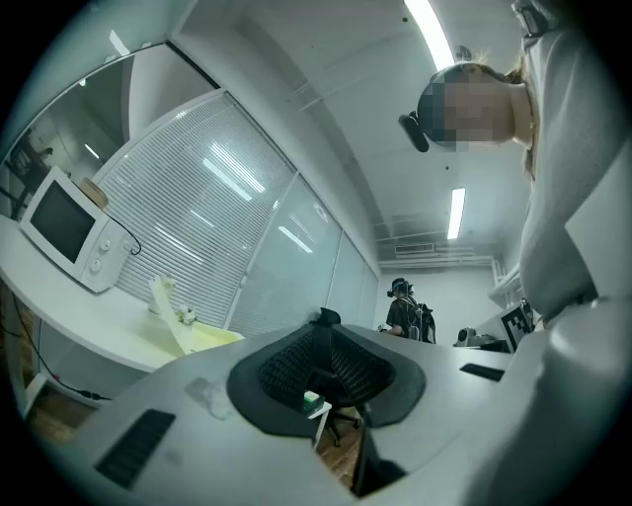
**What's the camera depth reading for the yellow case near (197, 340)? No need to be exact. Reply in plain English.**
0.5 meters, roughly.

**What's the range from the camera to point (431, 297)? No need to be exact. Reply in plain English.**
About 3.1 meters from the camera.

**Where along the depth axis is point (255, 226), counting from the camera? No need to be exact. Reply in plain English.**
About 1.1 meters from the camera.

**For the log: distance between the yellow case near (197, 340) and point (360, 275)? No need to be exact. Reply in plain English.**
Approximately 2.7 meters.

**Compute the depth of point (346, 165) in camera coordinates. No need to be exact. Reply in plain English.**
The camera is 2.5 meters from point (346, 165).

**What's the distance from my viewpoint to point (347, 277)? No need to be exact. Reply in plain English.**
Estimated at 2.3 meters.

